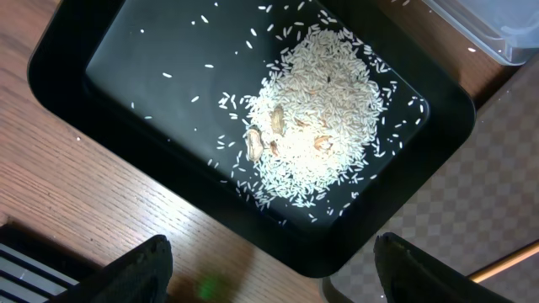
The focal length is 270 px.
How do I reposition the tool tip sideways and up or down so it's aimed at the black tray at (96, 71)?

left 13.8 centimeters, up 3.5 centimeters

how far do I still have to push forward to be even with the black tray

15.0 centimeters

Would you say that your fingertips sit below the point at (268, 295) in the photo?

no

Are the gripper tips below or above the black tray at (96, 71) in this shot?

below

